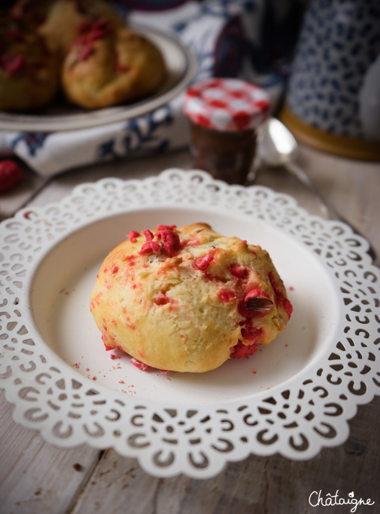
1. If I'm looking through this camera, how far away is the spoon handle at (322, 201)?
The photo places the spoon handle at (322, 201) at a depth of 331 mm.
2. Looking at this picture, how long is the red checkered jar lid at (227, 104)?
The real-world length of the red checkered jar lid at (227, 104) comes to approximately 40 mm.
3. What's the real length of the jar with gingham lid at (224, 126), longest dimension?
End to end, the jar with gingham lid at (224, 126) spans about 48 mm.
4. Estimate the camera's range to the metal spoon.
The metal spoon appears at a camera distance of 356 mm.
